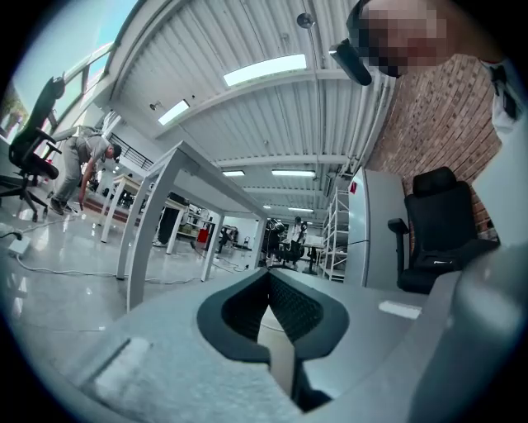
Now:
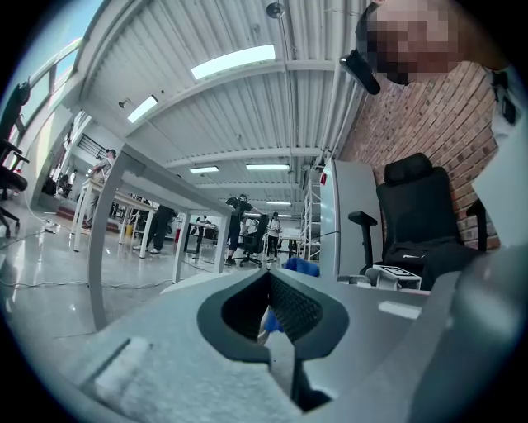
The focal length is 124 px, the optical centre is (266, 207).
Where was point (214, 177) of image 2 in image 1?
[239, 181]
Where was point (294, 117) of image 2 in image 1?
[322, 125]
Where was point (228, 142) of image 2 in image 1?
[256, 148]
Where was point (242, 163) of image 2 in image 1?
[268, 168]
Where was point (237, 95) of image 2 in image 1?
[266, 102]
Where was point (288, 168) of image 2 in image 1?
[313, 174]
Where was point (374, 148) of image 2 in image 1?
[403, 158]
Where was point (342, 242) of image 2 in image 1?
[371, 251]
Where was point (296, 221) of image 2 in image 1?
[317, 229]
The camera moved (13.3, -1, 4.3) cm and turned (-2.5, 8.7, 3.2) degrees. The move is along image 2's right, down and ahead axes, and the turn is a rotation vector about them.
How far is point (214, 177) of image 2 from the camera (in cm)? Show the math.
In image 1: (239, 181)
Lens distortion: small
With the camera's turn undone = (239, 181) rotated by (2.5, -8.7, -3.2) degrees = (216, 176)
Parallax in x = 216 − 214 = 2 px, too small to triangulate
Depth ≈ 469.5 cm
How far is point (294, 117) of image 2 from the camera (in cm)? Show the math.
In image 1: (322, 125)
Lens distortion: too large to triangulate
Depth ≈ 212.9 cm
